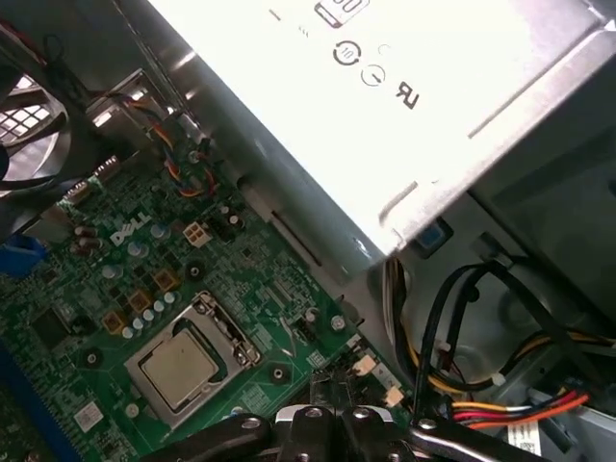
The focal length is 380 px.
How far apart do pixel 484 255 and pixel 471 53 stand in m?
0.169

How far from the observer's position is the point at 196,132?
0.238 m

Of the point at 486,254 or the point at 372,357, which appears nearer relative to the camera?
the point at 372,357

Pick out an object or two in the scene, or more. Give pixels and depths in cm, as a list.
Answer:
- motherboard socket (235,332): 21.7 cm

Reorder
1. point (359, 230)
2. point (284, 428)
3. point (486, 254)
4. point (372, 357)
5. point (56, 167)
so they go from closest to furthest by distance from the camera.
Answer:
point (359, 230) < point (284, 428) < point (56, 167) < point (372, 357) < point (486, 254)

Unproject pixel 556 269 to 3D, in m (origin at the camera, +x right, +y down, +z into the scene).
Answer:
(0.144, 0.020, 0.218)

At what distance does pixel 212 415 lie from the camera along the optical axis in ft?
0.685

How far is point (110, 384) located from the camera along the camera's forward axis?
0.212 meters

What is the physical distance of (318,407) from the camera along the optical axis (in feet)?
0.364

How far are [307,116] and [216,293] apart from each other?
0.515ft

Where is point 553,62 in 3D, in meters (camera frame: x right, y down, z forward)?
(0.057, -0.040, 0.087)

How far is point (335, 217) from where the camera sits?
3.72 inches

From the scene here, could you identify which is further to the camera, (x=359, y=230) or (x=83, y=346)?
(x=83, y=346)

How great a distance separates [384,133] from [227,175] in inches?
6.53

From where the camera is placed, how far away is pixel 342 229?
0.099m

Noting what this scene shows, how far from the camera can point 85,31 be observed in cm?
16.3

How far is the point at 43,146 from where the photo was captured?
174 mm

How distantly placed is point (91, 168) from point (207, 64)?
0.119 m
